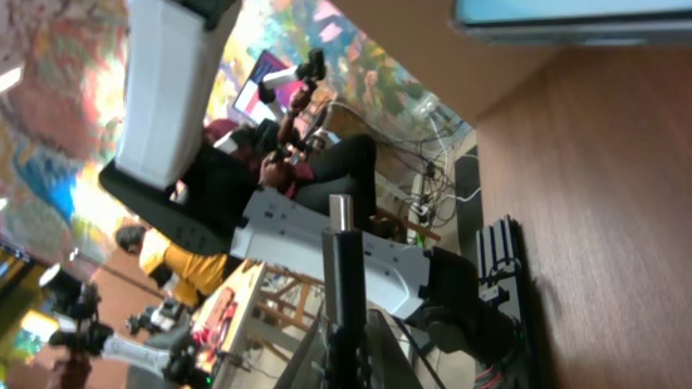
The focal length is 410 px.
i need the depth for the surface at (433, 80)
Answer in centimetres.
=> 85.4
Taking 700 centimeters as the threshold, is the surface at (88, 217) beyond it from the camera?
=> nope
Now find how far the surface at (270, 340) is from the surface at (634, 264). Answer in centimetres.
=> 135.6
